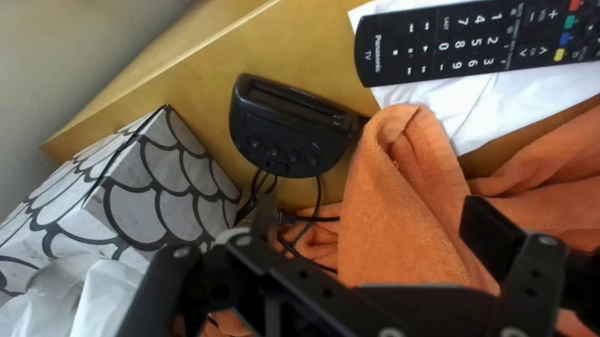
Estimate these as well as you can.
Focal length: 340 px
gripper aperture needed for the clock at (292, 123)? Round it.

roughly 9 cm

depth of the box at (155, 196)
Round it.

Maybe 24 cm.

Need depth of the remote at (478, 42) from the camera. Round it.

Roughly 23 cm.

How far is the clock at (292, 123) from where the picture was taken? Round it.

About 25 cm.

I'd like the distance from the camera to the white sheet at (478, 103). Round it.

The white sheet at (478, 103) sits about 26 cm away.

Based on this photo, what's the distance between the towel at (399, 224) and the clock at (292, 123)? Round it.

I'd say 11 cm.

